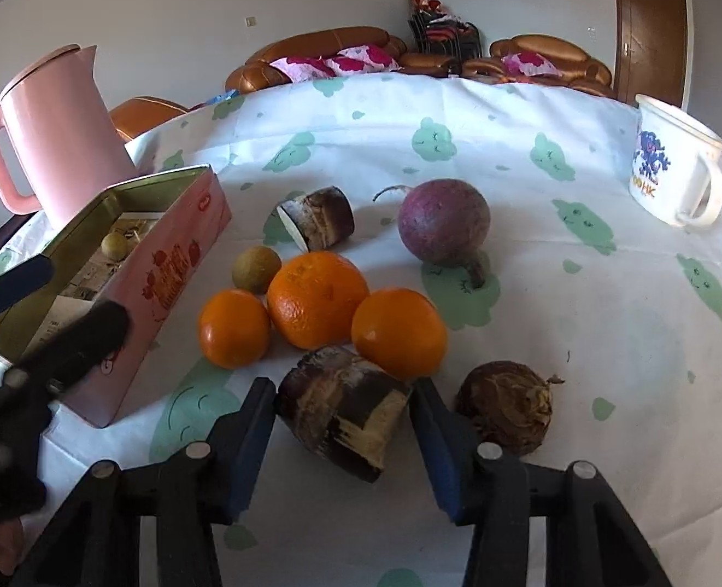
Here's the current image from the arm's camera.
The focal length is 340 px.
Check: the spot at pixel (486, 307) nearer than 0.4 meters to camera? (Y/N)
Y
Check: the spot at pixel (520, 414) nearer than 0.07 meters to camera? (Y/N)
N
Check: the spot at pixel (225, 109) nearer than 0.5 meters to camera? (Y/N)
Y
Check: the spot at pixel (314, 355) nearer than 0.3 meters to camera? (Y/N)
Y
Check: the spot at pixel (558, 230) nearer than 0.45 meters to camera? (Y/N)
Y
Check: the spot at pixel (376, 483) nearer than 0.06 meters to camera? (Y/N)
N
